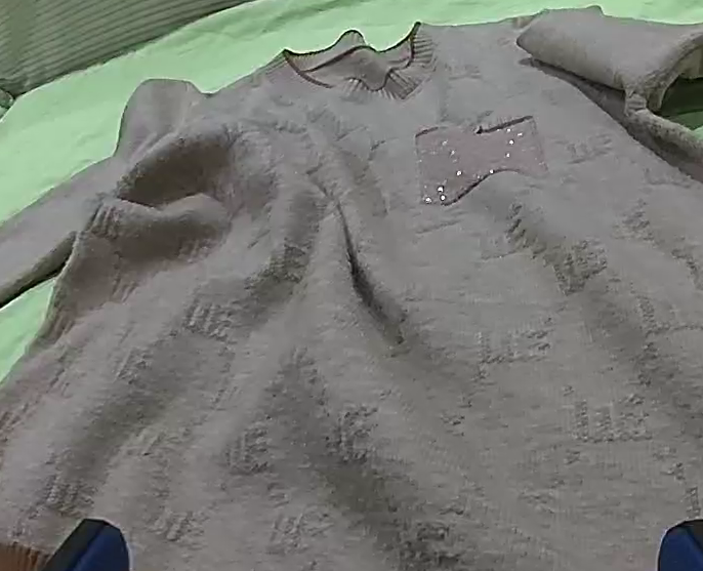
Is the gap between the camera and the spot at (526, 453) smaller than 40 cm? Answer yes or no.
yes

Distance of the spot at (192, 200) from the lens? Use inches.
approximately 14.9 in

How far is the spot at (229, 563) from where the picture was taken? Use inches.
approximately 7.9 in

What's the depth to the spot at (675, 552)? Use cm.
approximately 9.6 cm

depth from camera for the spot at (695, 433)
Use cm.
approximately 17.0 cm

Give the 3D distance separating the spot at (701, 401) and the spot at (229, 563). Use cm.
approximately 16.7 cm

